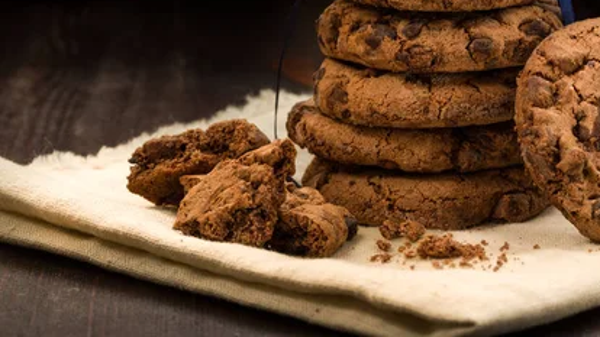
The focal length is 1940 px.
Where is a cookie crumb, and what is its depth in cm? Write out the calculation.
Pixel: (448, 249)
Opposite edges: (418, 246), (484, 252)
Apparent size = sqrt((484 - 418)**2 + (252 - 246)**2) = 66 px
Physical size ~ 1.8 cm
Distance from the camera = focal length * physical size / apparent size = 1940 * 1.8 / 66 = 52.9 cm
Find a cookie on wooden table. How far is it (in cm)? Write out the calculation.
Pixel: (436, 36)
Opposite edges: (318, 39), (558, 28)
Apparent size = sqrt((558 - 318)**2 + (39 - 28)**2) = 240 px
Physical size ~ 6.6 cm
Distance from the camera = focal length * physical size / apparent size = 1940 * 6.6 / 240 = 53.4 cm
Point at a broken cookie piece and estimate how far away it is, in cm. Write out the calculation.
Pixel: (187, 158)
Opposite edges: (128, 184), (257, 128)
Apparent size = sqrt((257 - 128)**2 + (184 - 128)**2) = 141 px
Physical size ~ 3.9 cm
Distance from the camera = focal length * physical size / apparent size = 1940 * 3.9 / 141 = 53.7 cm
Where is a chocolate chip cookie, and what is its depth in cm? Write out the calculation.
Pixel: (429, 194)
Opposite edges: (302, 180), (545, 203)
Apparent size = sqrt((545 - 302)**2 + (203 - 180)**2) = 244 px
Physical size ~ 6.8 cm
Distance from the camera = focal length * physical size / apparent size = 1940 * 6.8 / 244 = 54.1 cm
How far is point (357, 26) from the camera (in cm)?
53.7
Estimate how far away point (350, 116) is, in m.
0.534
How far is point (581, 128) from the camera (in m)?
0.515
